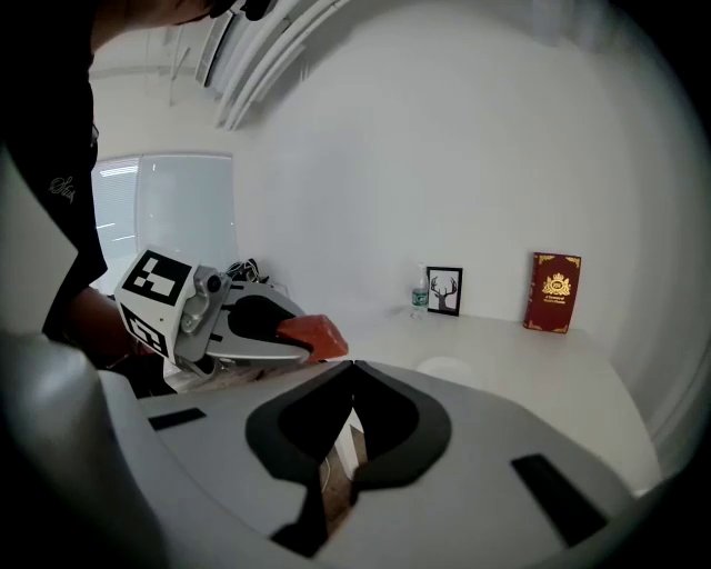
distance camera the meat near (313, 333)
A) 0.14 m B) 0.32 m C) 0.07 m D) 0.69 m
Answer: A
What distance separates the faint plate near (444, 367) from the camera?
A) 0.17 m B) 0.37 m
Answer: B
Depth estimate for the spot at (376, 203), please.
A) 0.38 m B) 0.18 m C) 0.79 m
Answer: C
